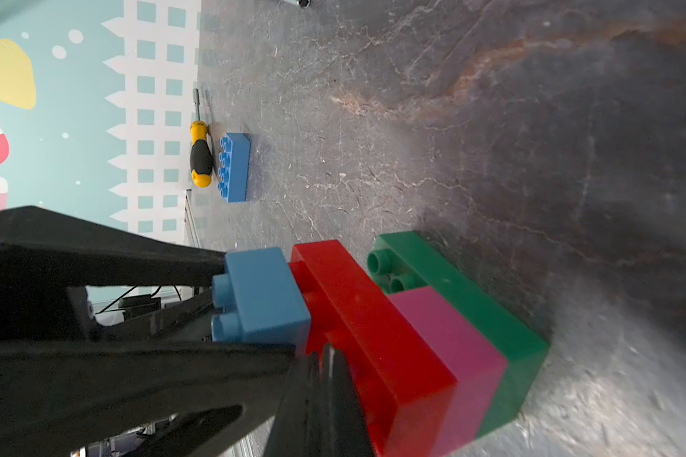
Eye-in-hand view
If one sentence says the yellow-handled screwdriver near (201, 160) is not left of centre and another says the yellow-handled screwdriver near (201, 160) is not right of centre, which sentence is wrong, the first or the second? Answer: the first
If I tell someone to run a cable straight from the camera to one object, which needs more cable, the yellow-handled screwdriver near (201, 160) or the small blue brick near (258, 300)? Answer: the yellow-handled screwdriver
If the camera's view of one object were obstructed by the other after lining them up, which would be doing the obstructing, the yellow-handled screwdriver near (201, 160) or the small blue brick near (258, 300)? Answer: the small blue brick
